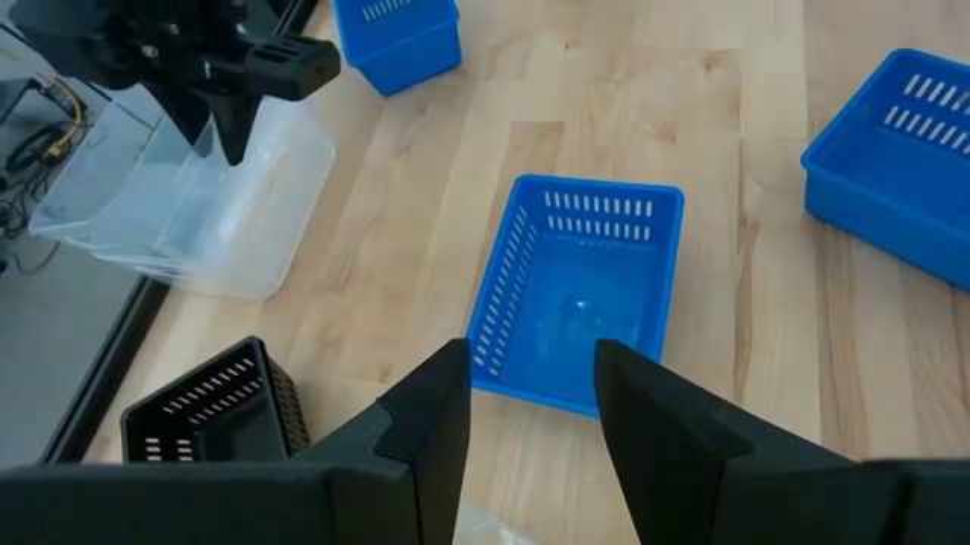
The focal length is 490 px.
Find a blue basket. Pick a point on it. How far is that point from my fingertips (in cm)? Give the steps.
Where the fingertips would meet: at (534, 363), depth ≈ 11.0 cm
Blue basket: at (584, 295), depth ≈ 35.2 cm
Ahead = object depth - fingertip depth = 35.2 - 11.0 = 24.2 cm
Right of the fingertips ≈ 5.8 cm
Down from the fingertips ≈ -0.6 cm
Straight-line distance = √(ahead² + right² + down²) = √(24.2² + 5.8² + (-0.6)²) = 24.9 cm
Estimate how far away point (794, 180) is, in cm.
35.2
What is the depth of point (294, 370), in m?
0.389
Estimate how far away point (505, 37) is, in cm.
49.5
